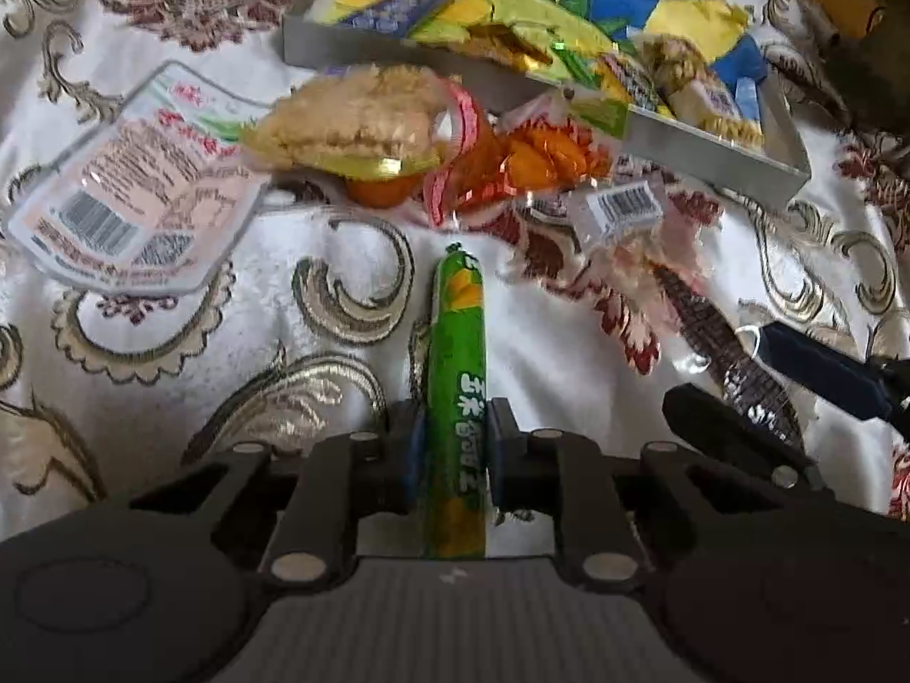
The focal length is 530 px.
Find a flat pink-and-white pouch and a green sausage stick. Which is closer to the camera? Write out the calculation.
Flat pink-and-white pouch: at (137, 187), depth ≈ 18.7 cm
Green sausage stick: at (456, 360), depth ≈ 15.0 cm
Compare the depths: 15.0 < 18.7
Closer to the camera: green sausage stick
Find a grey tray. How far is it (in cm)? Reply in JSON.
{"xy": [700, 141], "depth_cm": 28.7}
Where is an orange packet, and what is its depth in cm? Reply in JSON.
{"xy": [537, 156], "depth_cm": 24.4}
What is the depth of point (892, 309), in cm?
27.7
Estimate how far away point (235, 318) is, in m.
0.14
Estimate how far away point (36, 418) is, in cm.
11.0
